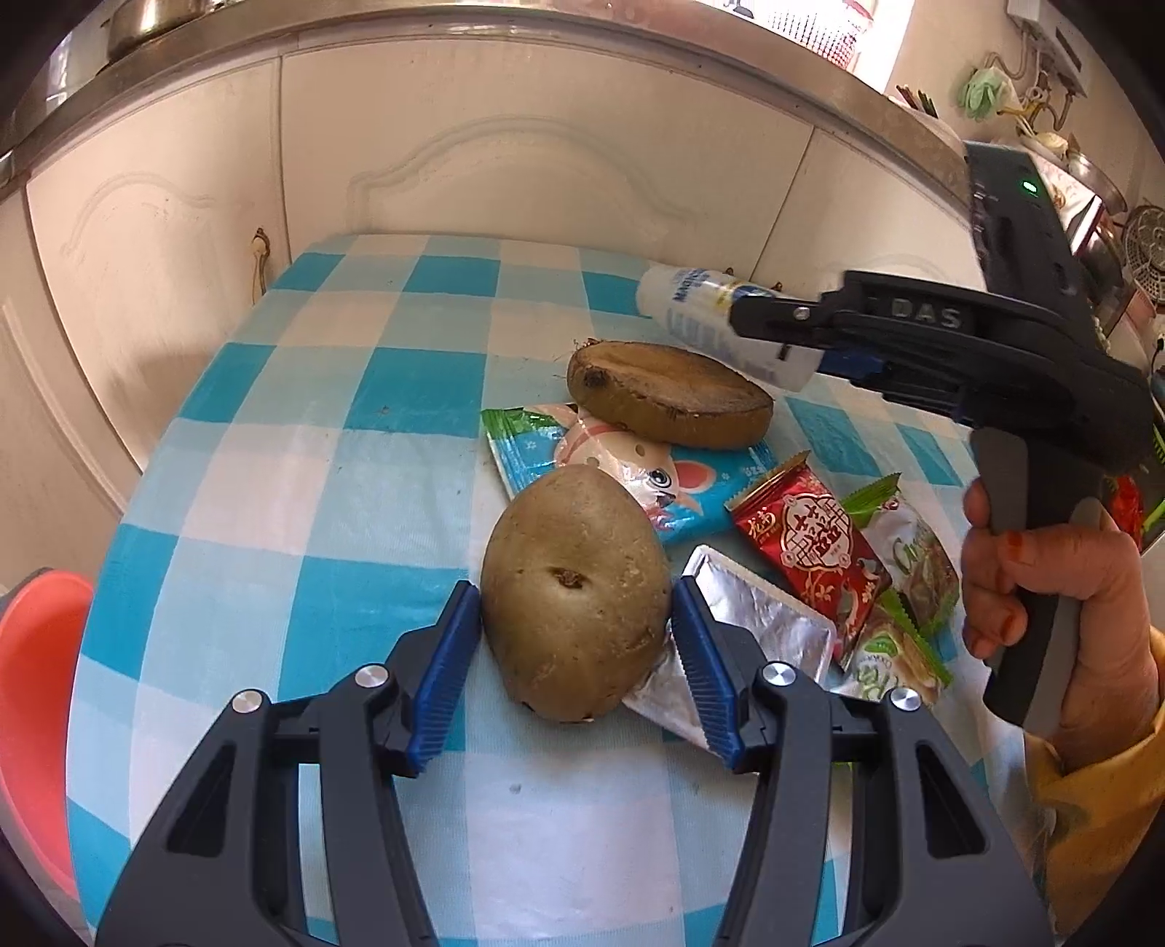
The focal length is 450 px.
Locate the whole brown potato in 3D relative to the camera. Output x, y, z in centimeters, where the axes are x right, y down, z forward.
(-0.2, 1.6, 11.3)
camera frame is x right, y down, z forward. where is the red wrapper, in centimeters?
(8.7, 2.6, 14.9)
